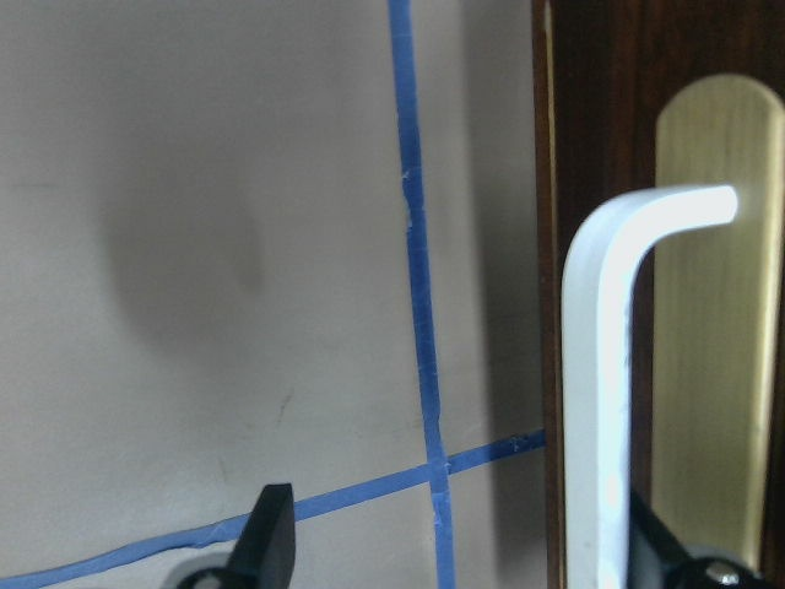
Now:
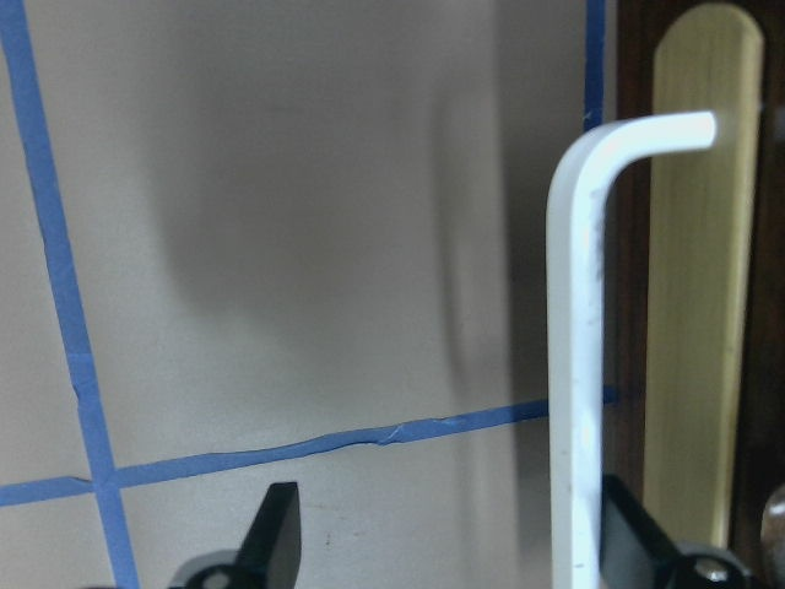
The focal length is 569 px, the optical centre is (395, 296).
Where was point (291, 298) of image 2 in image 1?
[69, 396]
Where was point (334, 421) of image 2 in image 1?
[138, 528]
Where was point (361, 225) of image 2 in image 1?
[150, 307]
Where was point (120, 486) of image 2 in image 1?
out of view
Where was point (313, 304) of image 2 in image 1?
[98, 400]
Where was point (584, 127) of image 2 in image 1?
[404, 186]
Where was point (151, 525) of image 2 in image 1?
out of view
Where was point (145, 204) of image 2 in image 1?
out of view
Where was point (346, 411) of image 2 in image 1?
[152, 515]
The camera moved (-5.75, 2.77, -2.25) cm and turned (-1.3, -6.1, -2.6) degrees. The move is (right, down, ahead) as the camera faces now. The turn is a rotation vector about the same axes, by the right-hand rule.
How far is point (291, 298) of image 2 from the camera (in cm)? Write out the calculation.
Match in image 1: (69, 396)
Lens distortion: small
Without the rotation = (69, 396) rotated by (1.3, 6.1, 2.6) degrees = (142, 365)
Disparity in x = 142 − 291 = -149 px
Pixels from centre = 142 − 395 = -253 px
Depth = (focal length × move right − pixels from centre × move ahead) ÷ disparity = (569 × (-5.75) − (-253) × (-2.25)) ÷ (-149) = (-3271.75 − 569.25) ÷ (-149) = -3841 ÷ (-149) = 25.8 cm
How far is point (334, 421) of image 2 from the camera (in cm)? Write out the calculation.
Match in image 1: (138, 528)
Lens distortion: small
Without the rotation = (138, 528) rotated by (1.3, 6.1, 2.6) degrees = (200, 494)
Disparity in x = 200 − 334 = -134 px
Pixels from centre = 200 − 395 = -195 px
Depth = (focal length × move right − pixels from centre × move ahead) ÷ disparity = (569 × (-5.75) − (-195) × (-2.25)) ÷ (-134) = (-3271.75 − 438.75) ÷ (-134) = -3710.5 ÷ (-134) = 27.7 cm
